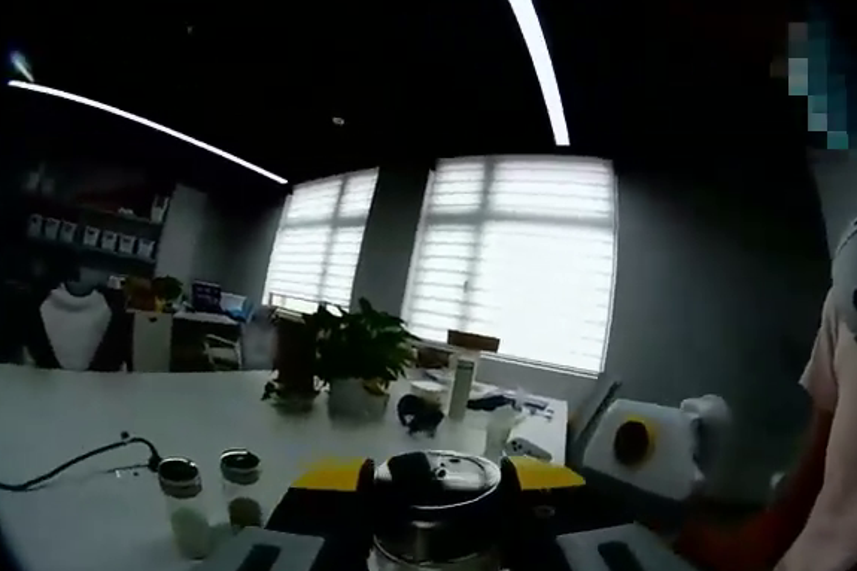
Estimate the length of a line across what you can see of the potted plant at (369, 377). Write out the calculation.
Actual span ~ 33.4 cm
Edges: (356, 312), (377, 418)
Span in pixels = sqrt((377 - 356)**2 + (418 - 312)**2) = 108 px
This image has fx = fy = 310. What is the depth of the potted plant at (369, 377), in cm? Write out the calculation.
Depth = focal length * actual span / span in pixels = 310 * 33.4 / 108 = 95.9 cm
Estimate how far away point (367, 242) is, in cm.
301.0
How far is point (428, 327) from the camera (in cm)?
268.0
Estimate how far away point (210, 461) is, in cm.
42.7
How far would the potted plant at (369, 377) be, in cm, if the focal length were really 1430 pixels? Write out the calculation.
Depth = focal length * actual span / span in pixels = 1430 * 33.4 / 108 = 442.2 cm
